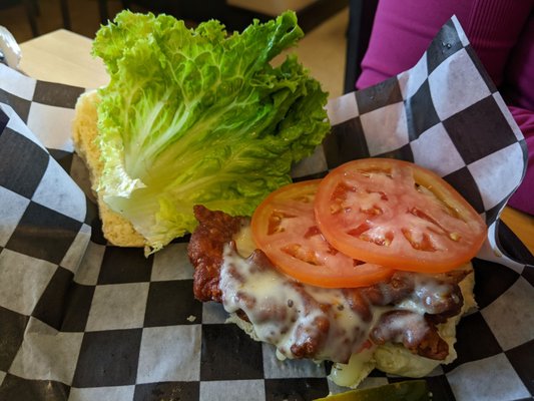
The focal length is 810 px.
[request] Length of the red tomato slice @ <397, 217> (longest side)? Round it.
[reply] 8 cm
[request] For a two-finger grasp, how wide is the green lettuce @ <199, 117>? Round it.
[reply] 11 cm
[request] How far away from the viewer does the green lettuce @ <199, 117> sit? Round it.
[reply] 38 cm
